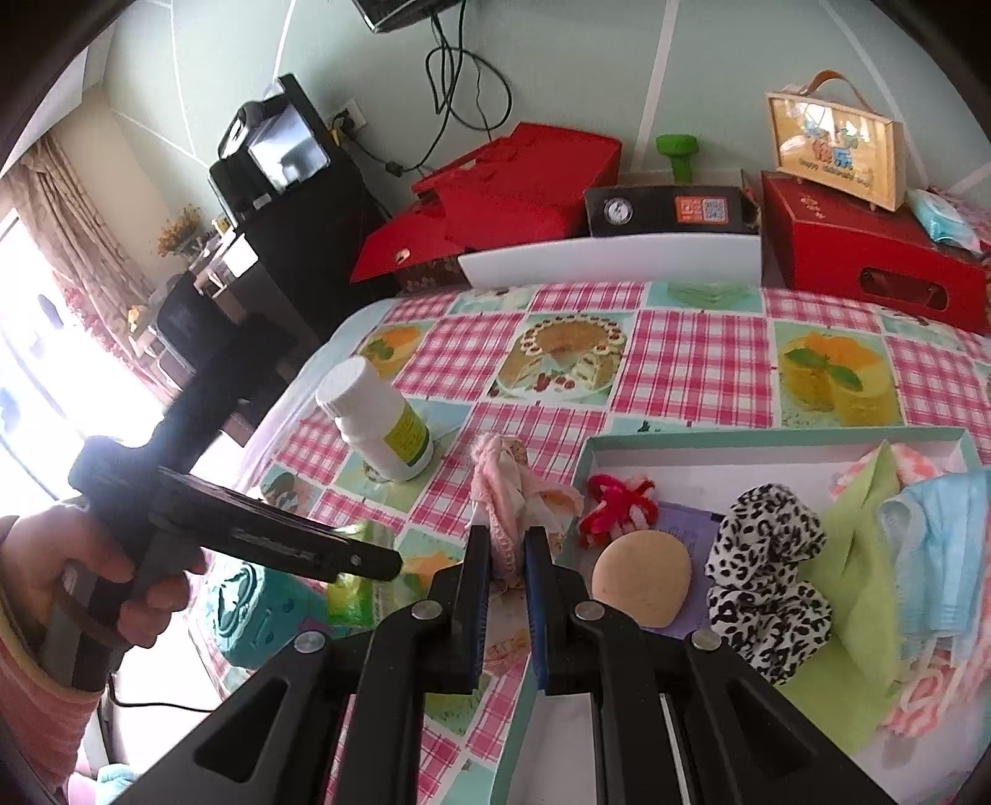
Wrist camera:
Question: To shrink the gap between the red-and-white yarn toy and the white bottle at (376,420), which way in the picture should the red-and-white yarn toy be slid, left or right?
Answer: left

Question: If the camera had to face the leopard-print cloth at (772,618) squarely, which way would it rotate, left or right?
Answer: right

Question: Between saying the leopard-print cloth at (772,618) is on the photo's right and saying it is on the photo's left, which is accurate, the second or the first?
Answer: the first

Question: If the arm carries something sideways from the red-and-white yarn toy to the white bottle at (376,420), which direction does it move across the picture, right or left?
Answer: left

